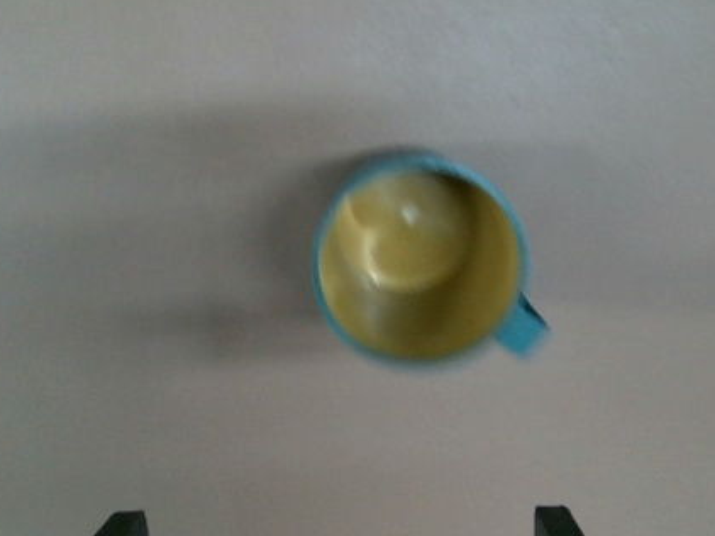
Point (514, 516) and point (634, 72): which is further from the camera? Tell me briefly. Answer: It would be point (514, 516).
Using depth, how far is point (36, 167) from point (24, 502)? Tell me briefly. Answer: About 7.4 in.
Could you figure out which of point (163, 7) and point (24, 502) is farther away? Tell me briefly. Answer: Point (24, 502), it's more distant.
i need the depth for point (522, 401)
Tell me briefly. Answer: Looks like 13.8 in.
If I'm looking through this camera, how far away is point (36, 167)? Tell me briefly. Answer: Roughly 12.9 in.
Depth of point (156, 372) from the viewer? Tell me briefly. Answer: It's roughly 13.8 in from the lens.
